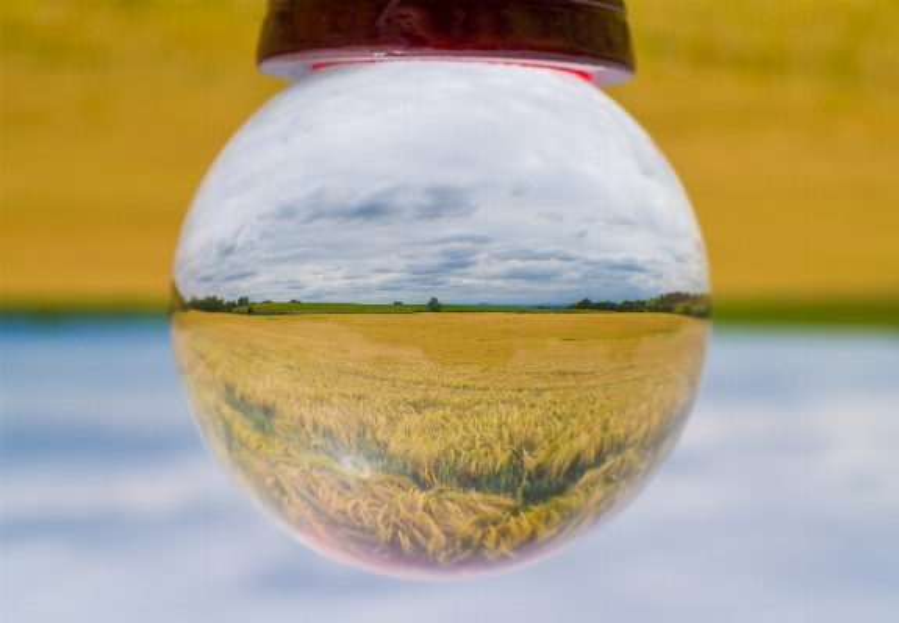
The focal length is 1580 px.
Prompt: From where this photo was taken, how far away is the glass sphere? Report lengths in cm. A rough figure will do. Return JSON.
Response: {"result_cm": 23}

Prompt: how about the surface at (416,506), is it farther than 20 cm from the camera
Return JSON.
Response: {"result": true}

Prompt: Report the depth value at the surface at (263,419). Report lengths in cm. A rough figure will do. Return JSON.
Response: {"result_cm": 24}

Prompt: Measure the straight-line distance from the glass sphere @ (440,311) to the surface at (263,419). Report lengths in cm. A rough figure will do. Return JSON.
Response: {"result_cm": 4}

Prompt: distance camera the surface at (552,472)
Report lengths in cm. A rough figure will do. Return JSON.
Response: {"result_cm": 24}

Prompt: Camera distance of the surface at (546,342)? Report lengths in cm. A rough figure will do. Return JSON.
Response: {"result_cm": 23}

